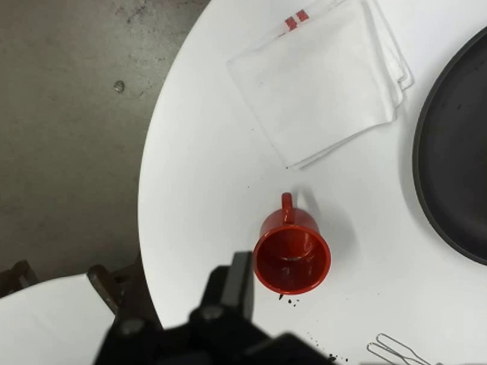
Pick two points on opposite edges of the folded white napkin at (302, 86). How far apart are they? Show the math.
Physical size ≈ 18.0 cm
Edges: (252, 112), (394, 40)
Apparent size = sqrt((394 - 252)^2 + (112 - 40)^2) = 159 px
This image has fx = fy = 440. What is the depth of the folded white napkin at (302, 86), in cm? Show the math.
Distance from the camera = focal length * physical size / apparent size = 440 * 18.0 / 159 = 49.8 cm
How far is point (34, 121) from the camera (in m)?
1.23
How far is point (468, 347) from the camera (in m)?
0.65
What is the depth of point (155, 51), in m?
1.18
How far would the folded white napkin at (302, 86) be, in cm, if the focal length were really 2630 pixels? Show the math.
Distance from the camera = focal length * physical size / apparent size = 2630 * 18.0 / 159 = 297.7 cm
